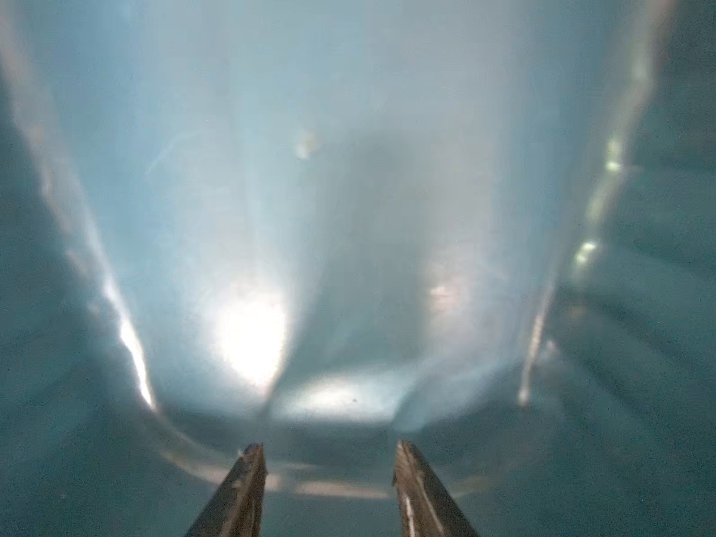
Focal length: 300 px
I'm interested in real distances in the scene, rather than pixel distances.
The distance from the spot at (564,121) to the spot at (447,326) is 56mm.
Out of the spot at (564,121) and the spot at (266,324), the one further from the camera is the spot at (266,324).
The vector from the spot at (140,330) to the spot at (95,135) has a length of 59mm.
The distance from the camera to the spot at (447,326) comes out to 97mm.
The distance between the lens and the spot at (156,45) is 68mm.
In this image, the depth of the spot at (227,283) is roughly 91mm.
